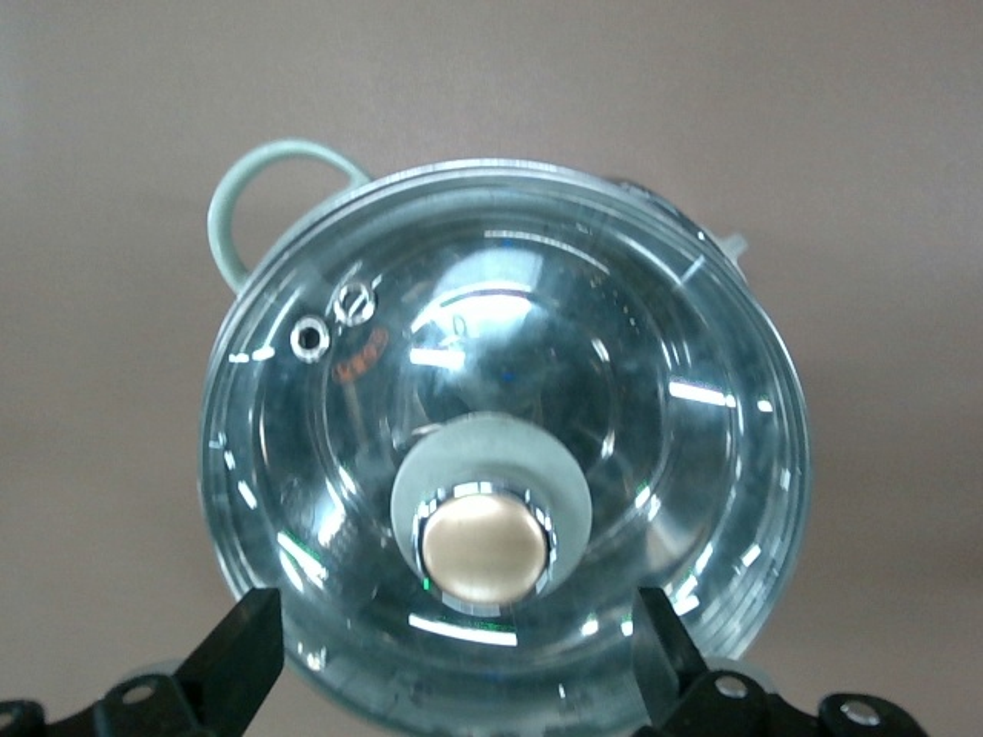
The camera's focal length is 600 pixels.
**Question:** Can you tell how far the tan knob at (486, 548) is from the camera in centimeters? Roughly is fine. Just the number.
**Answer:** 18

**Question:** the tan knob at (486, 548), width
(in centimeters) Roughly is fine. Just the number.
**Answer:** 4

